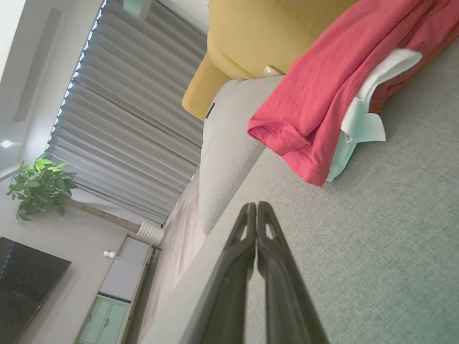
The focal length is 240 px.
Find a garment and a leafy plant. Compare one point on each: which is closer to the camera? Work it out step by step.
Garment: at (382, 25), depth ≈ 17.5 cm
Leafy plant: at (42, 184), depth ≈ 287.2 cm
Depths: 17.5 < 287.2
Closer to the camera: garment
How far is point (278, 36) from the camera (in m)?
0.564
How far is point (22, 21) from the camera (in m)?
2.290
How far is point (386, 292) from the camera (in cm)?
14.0
